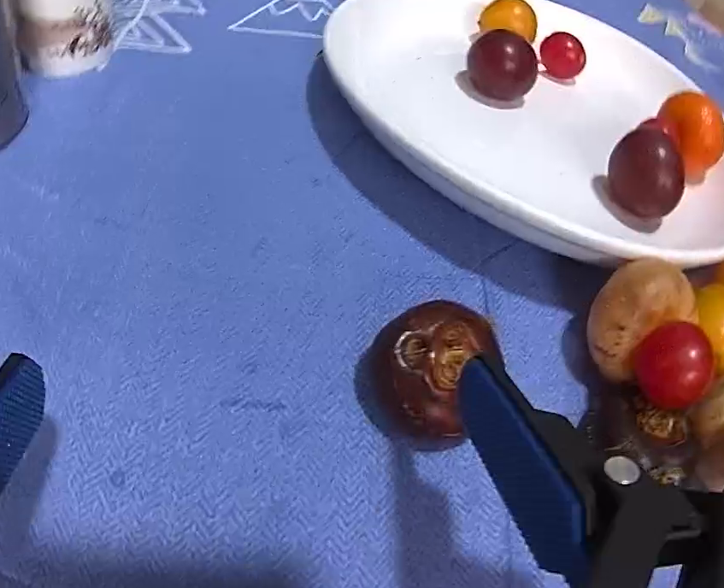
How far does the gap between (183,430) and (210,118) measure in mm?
154

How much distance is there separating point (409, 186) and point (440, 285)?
2.08 inches

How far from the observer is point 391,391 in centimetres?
14.4

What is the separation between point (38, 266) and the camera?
0.532 feet

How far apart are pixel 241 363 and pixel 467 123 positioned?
0.168 metres

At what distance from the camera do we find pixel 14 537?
0.108m

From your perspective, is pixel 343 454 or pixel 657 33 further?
pixel 657 33

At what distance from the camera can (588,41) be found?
1.057 feet

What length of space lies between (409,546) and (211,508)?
55 millimetres

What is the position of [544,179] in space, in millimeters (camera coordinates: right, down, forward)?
(88, -50, 233)

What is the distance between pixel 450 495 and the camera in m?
0.146

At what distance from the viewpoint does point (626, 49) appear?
31.3 cm

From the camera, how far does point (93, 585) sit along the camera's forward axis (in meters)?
0.108

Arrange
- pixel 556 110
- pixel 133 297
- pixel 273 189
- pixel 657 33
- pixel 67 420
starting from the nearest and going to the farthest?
pixel 67 420, pixel 133 297, pixel 273 189, pixel 556 110, pixel 657 33

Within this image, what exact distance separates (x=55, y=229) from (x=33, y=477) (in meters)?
0.099

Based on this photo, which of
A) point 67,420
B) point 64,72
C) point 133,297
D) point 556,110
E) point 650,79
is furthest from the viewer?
point 650,79

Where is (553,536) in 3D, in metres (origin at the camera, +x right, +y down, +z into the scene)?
(0.033, 0.040, 0.077)

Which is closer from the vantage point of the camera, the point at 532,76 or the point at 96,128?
the point at 96,128

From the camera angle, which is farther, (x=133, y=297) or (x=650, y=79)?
(x=650, y=79)

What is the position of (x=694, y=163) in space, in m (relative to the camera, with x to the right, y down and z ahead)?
(0.188, -0.061, 0.242)

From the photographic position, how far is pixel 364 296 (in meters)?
0.184

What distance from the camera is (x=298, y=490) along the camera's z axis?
0.138m

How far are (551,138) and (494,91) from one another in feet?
0.129
